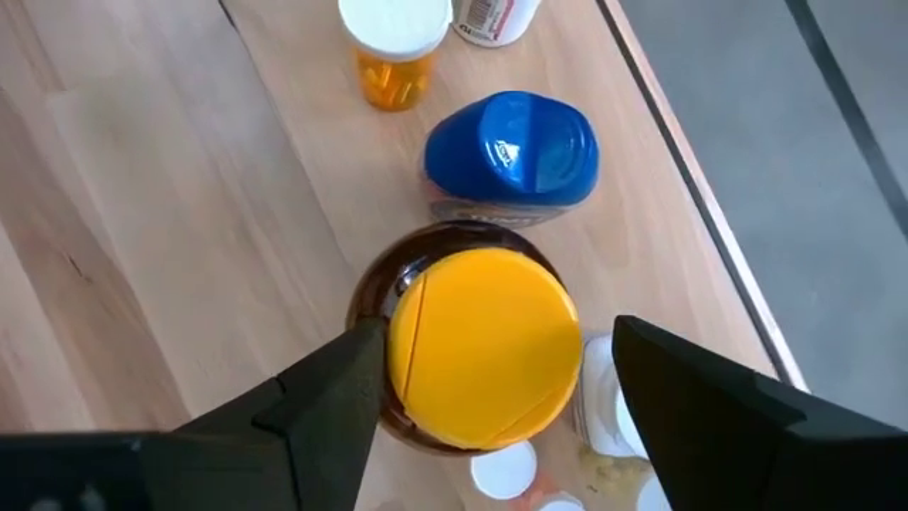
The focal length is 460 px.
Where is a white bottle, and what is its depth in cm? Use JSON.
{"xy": [490, 22], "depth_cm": 23.5}
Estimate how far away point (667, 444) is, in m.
0.083
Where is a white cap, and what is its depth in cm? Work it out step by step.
Pixel: (395, 27)
Endpoints: (348, 31), (446, 31)
Size in pixels = 446 − 348 = 98 px
Actual size ≈ 3.8 cm
Depth = focal length × actual size / size in pixels = 460 × 3.8 / 98 = 17.8 cm
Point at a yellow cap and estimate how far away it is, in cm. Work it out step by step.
Pixel: (484, 345)
Endpoints: (484, 249), (484, 447)
Size in pixels = 447 − 249 = 198 px
Actual size ≈ 4.2 cm
Depth = focal length × actual size / size in pixels = 460 × 4.2 / 198 = 9.8 cm
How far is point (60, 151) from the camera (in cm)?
25.3
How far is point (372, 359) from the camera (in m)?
0.091
